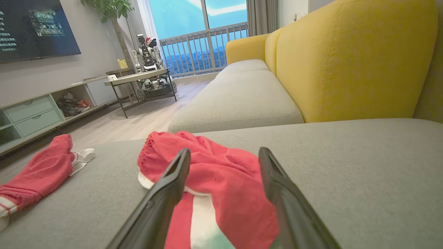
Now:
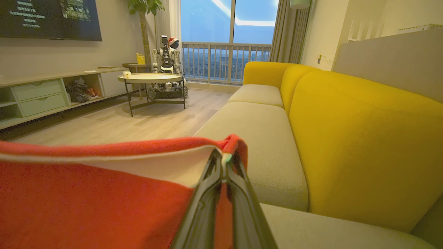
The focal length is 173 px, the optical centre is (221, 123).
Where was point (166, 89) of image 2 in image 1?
[155, 88]
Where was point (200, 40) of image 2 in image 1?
[177, 34]
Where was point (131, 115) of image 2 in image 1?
[126, 117]
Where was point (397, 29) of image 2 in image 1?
out of view
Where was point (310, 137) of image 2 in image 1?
[295, 72]
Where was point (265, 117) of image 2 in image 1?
[252, 77]
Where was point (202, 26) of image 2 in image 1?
[176, 19]
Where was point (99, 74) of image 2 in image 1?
[85, 84]
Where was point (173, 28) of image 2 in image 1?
[148, 28]
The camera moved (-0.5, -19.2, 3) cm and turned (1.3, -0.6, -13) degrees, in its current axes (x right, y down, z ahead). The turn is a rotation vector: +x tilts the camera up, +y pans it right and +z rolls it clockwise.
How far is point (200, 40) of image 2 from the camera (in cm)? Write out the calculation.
Same point in image 1: (177, 34)
Lens distortion: small
With the camera's turn undone = (177, 34) rotated by (-1.3, 0.6, 13) degrees = (200, 32)
Shift in y = 32 − 40 = -8 px, too small to triangulate
Estimated depth ≈ 356.6 cm
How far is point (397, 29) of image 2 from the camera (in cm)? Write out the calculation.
Same point in image 1: out of view, so can't triangulate
Estimated depth ≈ 105.2 cm
